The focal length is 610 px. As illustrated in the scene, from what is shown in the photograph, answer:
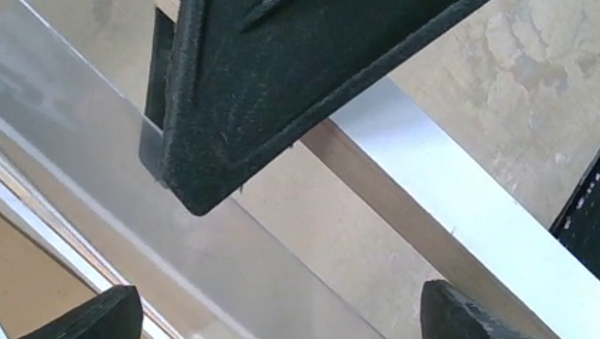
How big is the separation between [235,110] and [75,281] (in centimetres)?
35.3

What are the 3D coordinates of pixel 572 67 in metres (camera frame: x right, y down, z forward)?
(0.219, -0.082, 0.486)

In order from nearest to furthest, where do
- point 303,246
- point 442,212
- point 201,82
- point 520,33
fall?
point 201,82, point 442,212, point 303,246, point 520,33

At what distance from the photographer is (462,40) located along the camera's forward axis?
1.565 feet

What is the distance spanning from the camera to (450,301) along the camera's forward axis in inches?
4.94

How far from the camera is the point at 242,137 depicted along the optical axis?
0.374ft

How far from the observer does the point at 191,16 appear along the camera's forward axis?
0.108 m

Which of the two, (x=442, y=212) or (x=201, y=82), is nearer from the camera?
(x=201, y=82)

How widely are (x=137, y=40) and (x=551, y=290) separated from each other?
1.242ft

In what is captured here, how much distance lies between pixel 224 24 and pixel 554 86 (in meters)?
0.431

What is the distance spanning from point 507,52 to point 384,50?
398mm

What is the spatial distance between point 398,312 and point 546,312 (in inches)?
12.76

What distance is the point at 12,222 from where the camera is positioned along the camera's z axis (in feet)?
1.384

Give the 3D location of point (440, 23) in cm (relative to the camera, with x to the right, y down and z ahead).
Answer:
(2.7, -2.8, 11.6)

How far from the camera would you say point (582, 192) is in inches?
18.66

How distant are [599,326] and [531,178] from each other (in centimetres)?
35.6

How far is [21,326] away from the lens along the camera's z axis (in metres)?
0.412

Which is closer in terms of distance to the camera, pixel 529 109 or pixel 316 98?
pixel 316 98

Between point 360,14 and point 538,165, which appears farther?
point 538,165

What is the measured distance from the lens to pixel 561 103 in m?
0.480

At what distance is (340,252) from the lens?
0.447 meters

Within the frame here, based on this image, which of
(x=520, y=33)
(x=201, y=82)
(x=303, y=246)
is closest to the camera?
(x=201, y=82)

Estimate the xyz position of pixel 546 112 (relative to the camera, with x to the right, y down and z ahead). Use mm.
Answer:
(196, -45, 478)
